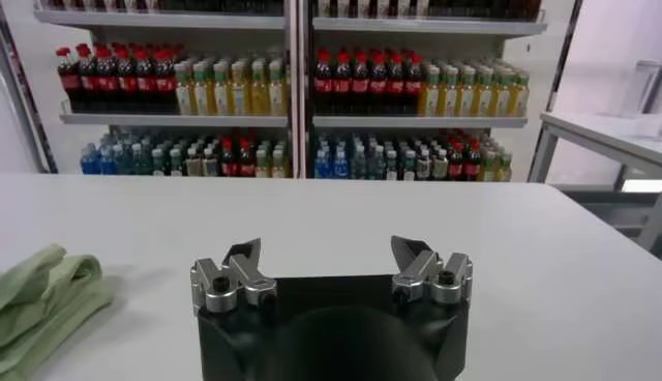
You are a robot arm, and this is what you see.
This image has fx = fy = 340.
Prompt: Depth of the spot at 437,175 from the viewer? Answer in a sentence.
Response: From where the picture was taken, the spot at 437,175 is about 147.6 cm away.

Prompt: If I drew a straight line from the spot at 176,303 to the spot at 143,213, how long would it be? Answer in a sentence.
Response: Between the spot at 176,303 and the spot at 143,213, the distance is 20.7 cm.

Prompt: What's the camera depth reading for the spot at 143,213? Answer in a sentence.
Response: From where the picture was taken, the spot at 143,213 is about 47.7 cm away.

